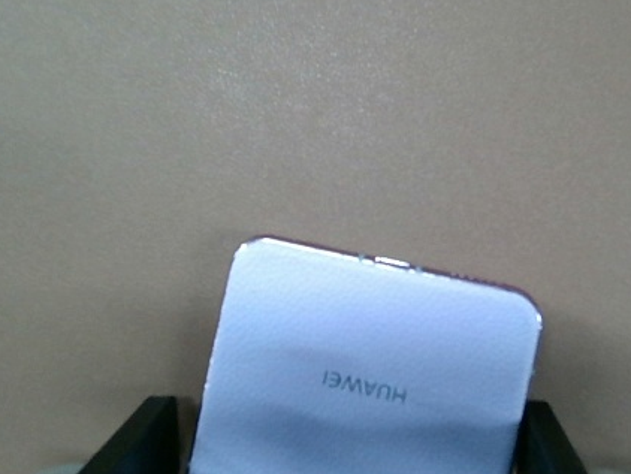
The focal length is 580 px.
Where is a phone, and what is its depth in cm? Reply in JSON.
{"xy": [365, 388], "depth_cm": 13.2}
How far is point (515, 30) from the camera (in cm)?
15.4
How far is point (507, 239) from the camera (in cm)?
15.1
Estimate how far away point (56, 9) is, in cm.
15.2
